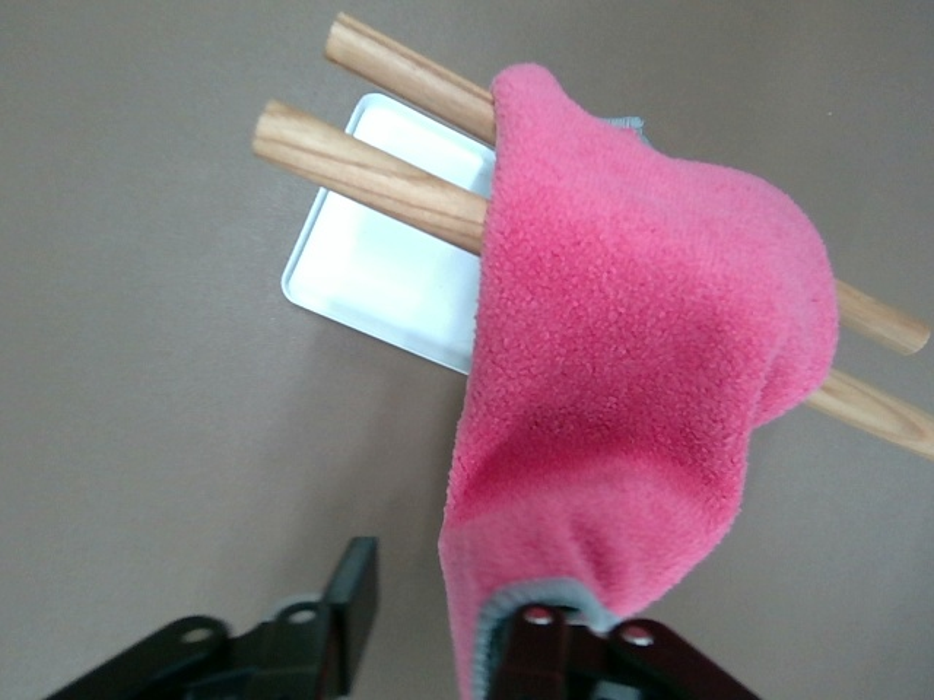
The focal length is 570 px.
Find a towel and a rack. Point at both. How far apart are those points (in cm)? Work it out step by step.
Towel: at (628, 379), depth ~ 14.0 cm
Rack: at (367, 162), depth ~ 13.9 cm
Offset across the image ~ 8.4 cm
Depth offset = 14.0 - 13.9 = 0.1 cm
Total distance = sqrt(offset across the image**2 + depth offset**2) = sqrt(8.4**2 + 0.1**2) = 8.4 cm
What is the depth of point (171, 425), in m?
0.26
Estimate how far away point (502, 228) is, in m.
0.13
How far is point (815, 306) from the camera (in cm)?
14.9
